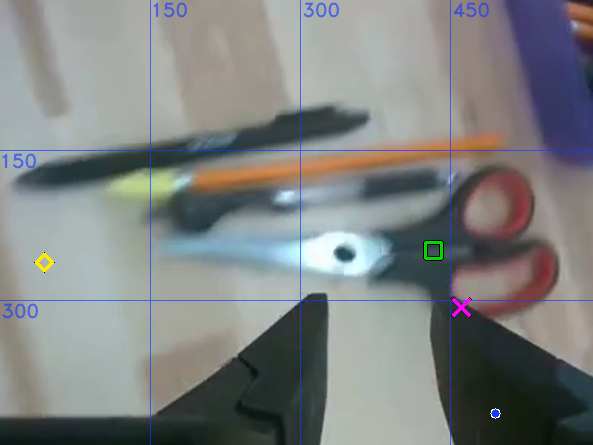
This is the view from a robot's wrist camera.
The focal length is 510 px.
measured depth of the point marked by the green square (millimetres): 232
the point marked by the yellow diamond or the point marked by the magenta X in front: point marked by the magenta X
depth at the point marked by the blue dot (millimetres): 71
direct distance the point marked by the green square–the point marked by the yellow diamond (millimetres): 162
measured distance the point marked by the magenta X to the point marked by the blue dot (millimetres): 27
